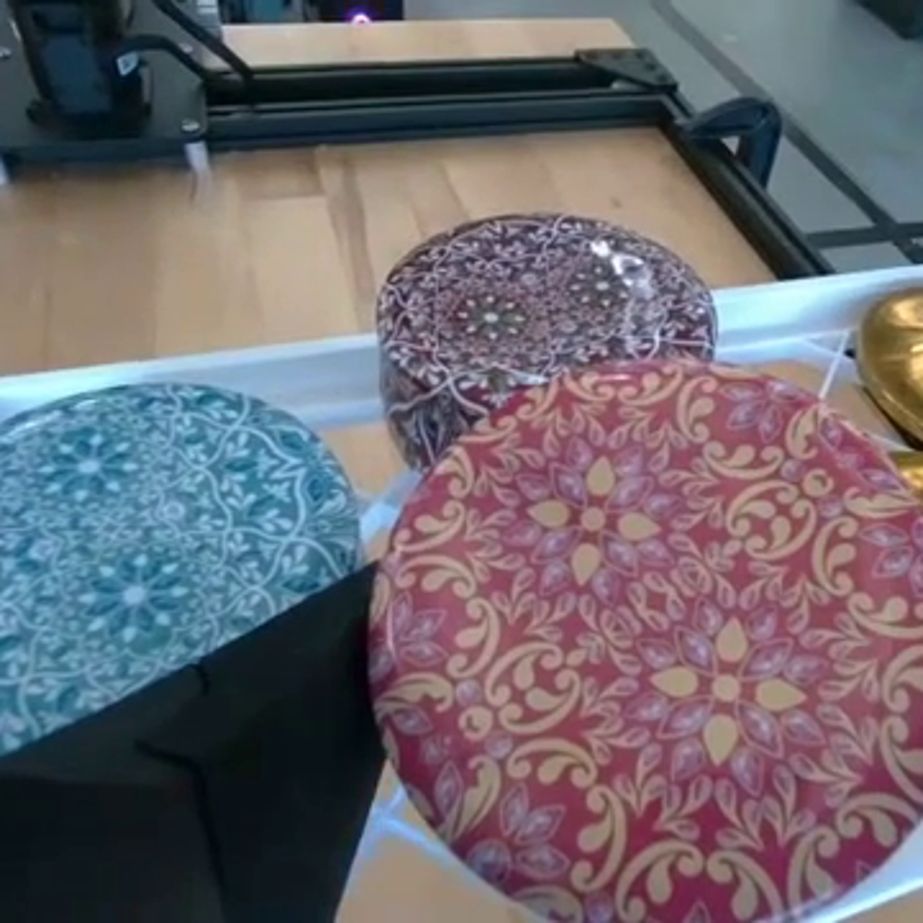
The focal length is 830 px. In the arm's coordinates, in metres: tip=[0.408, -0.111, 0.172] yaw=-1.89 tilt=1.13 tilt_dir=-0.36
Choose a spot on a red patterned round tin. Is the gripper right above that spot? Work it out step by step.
Red patterned round tin: pixel (665, 629)
Spot straight below the gripper: (667, 600)
Error right in the image: about -0.005 m
Error up in the image: about -0.017 m
Image right, in the arm's axes = (cos(yaw), sin(yaw)) = (cos(-1.89), sin(-1.89)) = (-0.314, -0.949)
Image up, in the arm's axes = (-sin(yaw), cos(yaw)) = (0.949, -0.314)
Move = error right * image right + error up * image up = -0.005 * (-0.314, -0.949) + (-0.017) * (0.949, -0.314) = (-0.015, 0.010) m
Goal = tip + move = (0.408, -0.111) + (-0.015, 0.010) = (0.393, -0.101) m
Distance to move = sqrt((-0.015)^2 + 0.010^2) = 0.018 m
Lined up (within 0.02 m)? 0.018 < 0.02, so yes
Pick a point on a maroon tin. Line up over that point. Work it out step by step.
Maroon tin: pixel (537, 293)
Spot straight below the gripper: (667, 600)
Error right in the image: about -0.020 m
Error up in the image: about 0.061 m
Image right, in the arm's axes = (cos(yaw), sin(yaw)) = (cos(-1.89), sin(-1.89)) = (-0.314, -0.949)
Image up, in the arm's axes = (-sin(yaw), cos(yaw)) = (0.949, -0.314)
Move = error right * image right + error up * image up = -0.020 * (-0.314, -0.949) + 0.061 * (0.949, -0.314) = (0.064, 0.000) m
Goal = tip + move = (0.408, -0.111) + (0.064, 0.000) = (0.472, -0.111) m
Distance to move = sqrt(0.064^2 + 0.000^2) = 0.064 m
Lined up already (within 0.02 m)? 0.064 >= 0.02, so no
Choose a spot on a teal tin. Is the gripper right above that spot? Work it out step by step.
Teal tin: pixel (93, 555)
Spot straight below the gripper: (667, 600)
Error right in the image: about -0.073 m
Error up in the image: about 0.000 m
Image right, in the arm's axes = (cos(yaw), sin(yaw)) = (cos(-1.89), sin(-1.89)) = (-0.314, -0.949)
Image up, in the arm's axes = (-sin(yaw), cos(yaw)) = (0.949, -0.314)
Move = error right * image right + error up * image up = -0.073 * (-0.314, -0.949) + 0.000 * (0.949, -0.314) = (0.023, 0.069) m
Goal = tip + move = (0.408, -0.111) + (0.023, 0.069) = (0.431, -0.042) m
Distance to move = sqrt(0.023^2 + 0.069^2) = 0.073 m
Lined up (within 0.02 m)? 0.073 >= 0.02, so no
